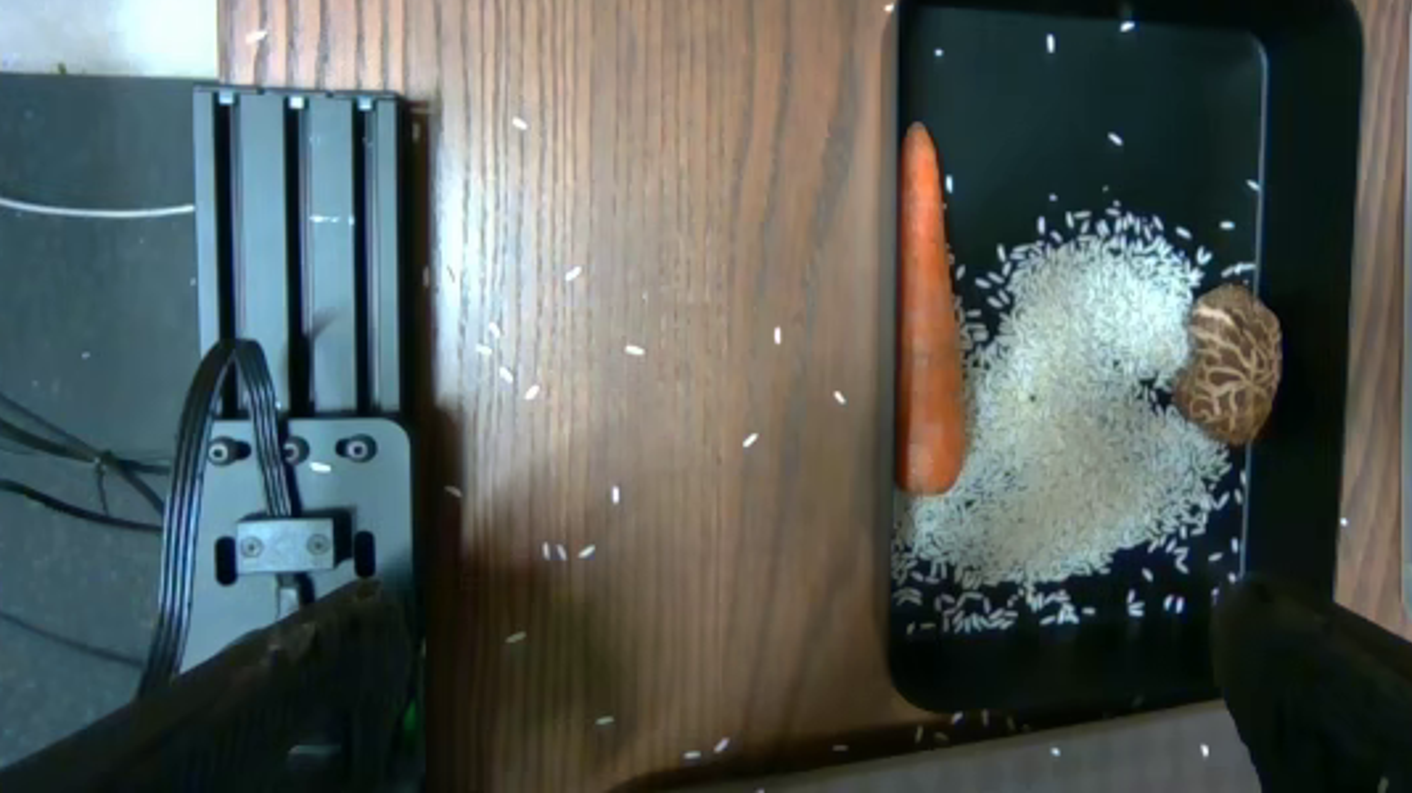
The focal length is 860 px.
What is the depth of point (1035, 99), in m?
0.33
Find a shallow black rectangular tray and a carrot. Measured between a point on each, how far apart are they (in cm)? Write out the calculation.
Shallow black rectangular tray: pixel (1204, 62), depth ≈ 34.9 cm
Carrot: pixel (932, 379), depth ≈ 30.9 cm
Offset across the image ≈ 17.2 cm
Depth offset = 34.9 − 30.9 = 4.0 cm
Total distance = √(offset across the image² + depth offset²) = √(17.2² + 4.0²) = 17.7 cm
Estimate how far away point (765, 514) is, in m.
0.33
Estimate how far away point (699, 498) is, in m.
0.32
